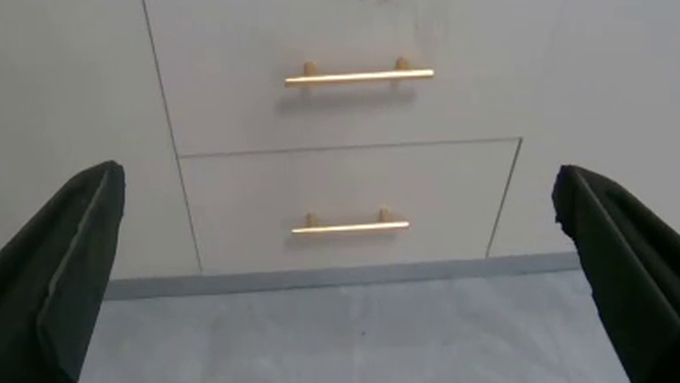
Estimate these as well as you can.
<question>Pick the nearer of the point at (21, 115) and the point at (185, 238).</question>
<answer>the point at (21, 115)</answer>
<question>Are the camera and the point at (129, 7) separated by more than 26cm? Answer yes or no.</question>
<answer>yes</answer>
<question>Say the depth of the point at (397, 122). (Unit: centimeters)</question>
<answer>68.4cm</answer>
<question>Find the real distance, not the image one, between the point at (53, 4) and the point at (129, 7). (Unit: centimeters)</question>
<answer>6.9cm</answer>
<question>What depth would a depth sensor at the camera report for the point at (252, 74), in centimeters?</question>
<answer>60.7cm</answer>
